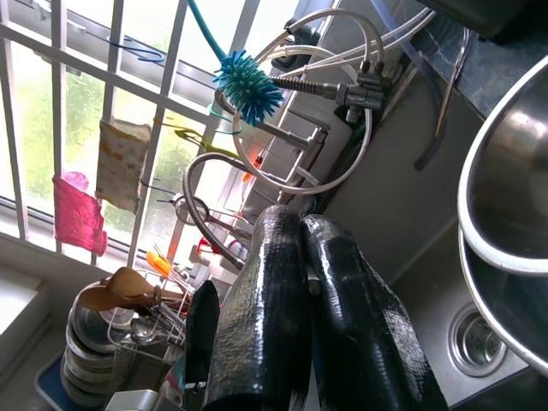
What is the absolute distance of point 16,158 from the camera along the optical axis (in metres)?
0.795

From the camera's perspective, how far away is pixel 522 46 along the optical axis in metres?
0.257

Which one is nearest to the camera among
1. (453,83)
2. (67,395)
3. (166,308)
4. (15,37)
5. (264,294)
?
(264,294)

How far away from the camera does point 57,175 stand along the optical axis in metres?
0.797

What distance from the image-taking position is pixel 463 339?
519 mm

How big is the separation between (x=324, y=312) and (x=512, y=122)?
0.608 ft

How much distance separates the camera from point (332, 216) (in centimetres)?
64.4

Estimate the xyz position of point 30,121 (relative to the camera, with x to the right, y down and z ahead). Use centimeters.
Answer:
(-56.2, -18.6, 78.5)

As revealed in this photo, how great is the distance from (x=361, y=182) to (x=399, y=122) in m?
0.120

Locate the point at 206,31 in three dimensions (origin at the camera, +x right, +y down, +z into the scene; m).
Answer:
(-0.085, -0.216, 0.433)

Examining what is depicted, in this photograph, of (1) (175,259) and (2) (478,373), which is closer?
(2) (478,373)

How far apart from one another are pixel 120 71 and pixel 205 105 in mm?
167

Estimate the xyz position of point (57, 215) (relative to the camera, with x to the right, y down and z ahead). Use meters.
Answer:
(-0.545, 0.035, 0.857)

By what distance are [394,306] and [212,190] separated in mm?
740

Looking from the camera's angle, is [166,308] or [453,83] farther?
[166,308]

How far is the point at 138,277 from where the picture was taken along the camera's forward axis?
781 millimetres

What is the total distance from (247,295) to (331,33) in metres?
0.532

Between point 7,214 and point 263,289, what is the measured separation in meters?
1.160

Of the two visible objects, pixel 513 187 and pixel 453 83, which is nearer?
pixel 513 187

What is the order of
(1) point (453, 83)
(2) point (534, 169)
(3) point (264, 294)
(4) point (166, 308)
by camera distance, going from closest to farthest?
(3) point (264, 294) < (2) point (534, 169) < (1) point (453, 83) < (4) point (166, 308)

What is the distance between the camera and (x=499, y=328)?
0.510 feet

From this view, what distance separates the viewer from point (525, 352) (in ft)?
0.458

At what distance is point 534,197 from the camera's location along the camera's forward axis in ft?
0.572
